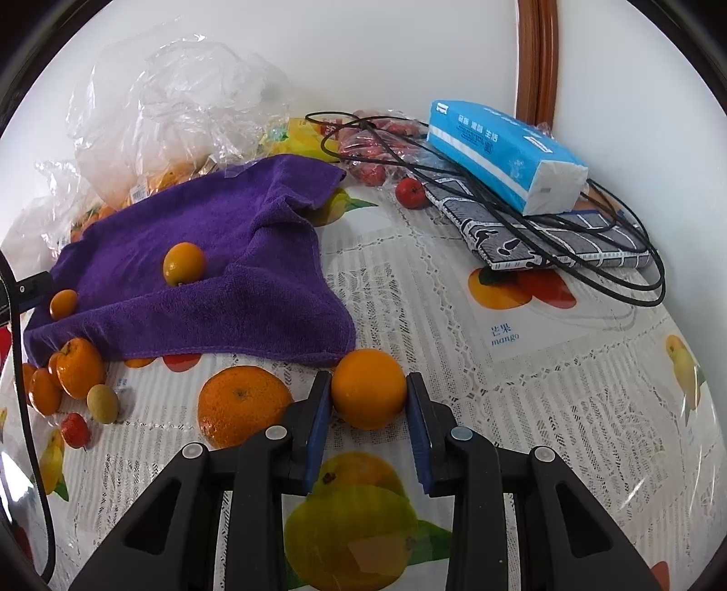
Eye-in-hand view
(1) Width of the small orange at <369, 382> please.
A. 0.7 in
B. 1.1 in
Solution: B.
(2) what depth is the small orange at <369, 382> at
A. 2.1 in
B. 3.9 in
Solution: B.
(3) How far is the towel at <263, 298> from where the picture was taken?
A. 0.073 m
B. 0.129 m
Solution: B.
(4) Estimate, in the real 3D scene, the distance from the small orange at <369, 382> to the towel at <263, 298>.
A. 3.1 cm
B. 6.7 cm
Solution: B.
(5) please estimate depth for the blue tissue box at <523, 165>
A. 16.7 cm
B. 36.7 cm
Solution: A.
